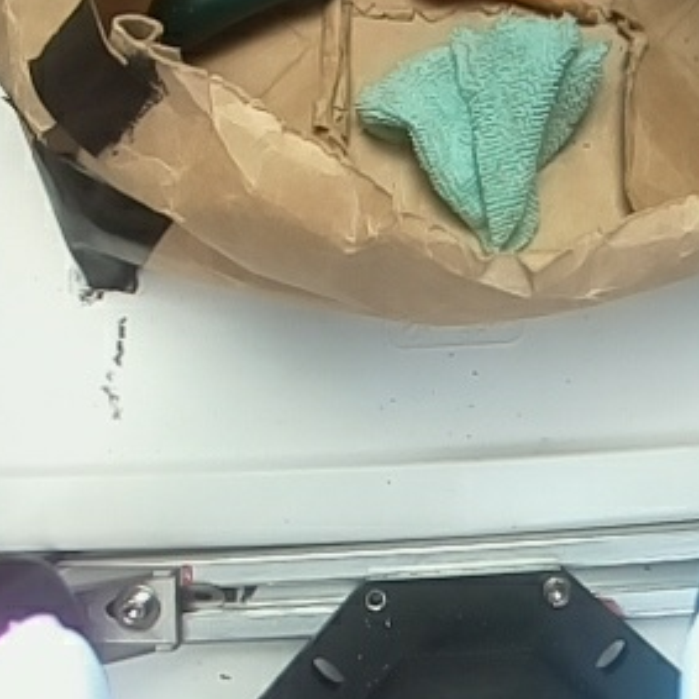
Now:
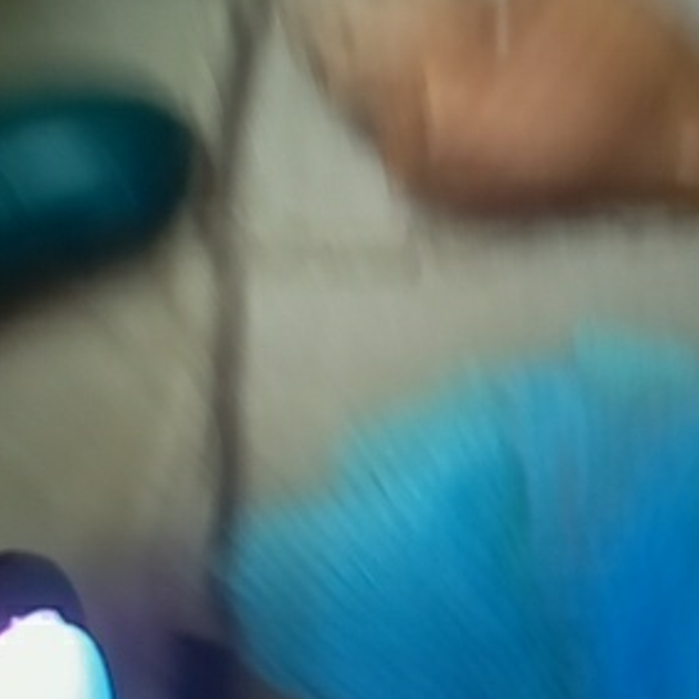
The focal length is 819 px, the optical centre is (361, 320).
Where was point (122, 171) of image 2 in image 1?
out of view
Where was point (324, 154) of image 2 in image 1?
out of view
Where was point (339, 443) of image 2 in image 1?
[384, 73]
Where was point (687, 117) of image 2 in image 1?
out of view
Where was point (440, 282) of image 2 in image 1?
[421, 21]
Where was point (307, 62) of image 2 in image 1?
out of view
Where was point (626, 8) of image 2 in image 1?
out of view
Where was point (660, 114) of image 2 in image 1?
out of view
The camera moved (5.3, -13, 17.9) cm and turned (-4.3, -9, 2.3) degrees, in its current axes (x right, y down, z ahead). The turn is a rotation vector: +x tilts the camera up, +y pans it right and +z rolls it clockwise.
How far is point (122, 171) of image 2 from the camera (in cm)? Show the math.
Same point in image 1: out of view, so can't triangulate
Depth ≈ 9.3 cm
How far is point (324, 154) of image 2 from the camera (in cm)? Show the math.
Same point in image 1: out of view, so can't triangulate
Depth ≈ 10.7 cm
